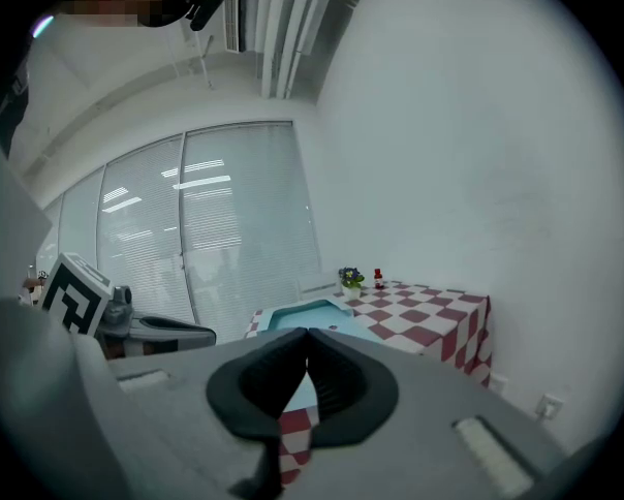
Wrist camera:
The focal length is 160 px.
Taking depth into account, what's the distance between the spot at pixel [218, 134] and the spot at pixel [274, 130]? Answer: 535 millimetres
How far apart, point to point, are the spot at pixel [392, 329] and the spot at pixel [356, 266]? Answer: 829 millimetres
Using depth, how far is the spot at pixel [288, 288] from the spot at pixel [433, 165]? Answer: 1181 millimetres
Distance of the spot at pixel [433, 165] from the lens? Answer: 496 millimetres
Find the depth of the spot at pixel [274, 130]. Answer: 1266 millimetres
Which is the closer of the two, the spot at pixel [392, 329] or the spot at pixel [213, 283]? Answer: The spot at pixel [392, 329]
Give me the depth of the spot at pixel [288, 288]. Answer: 1205 millimetres
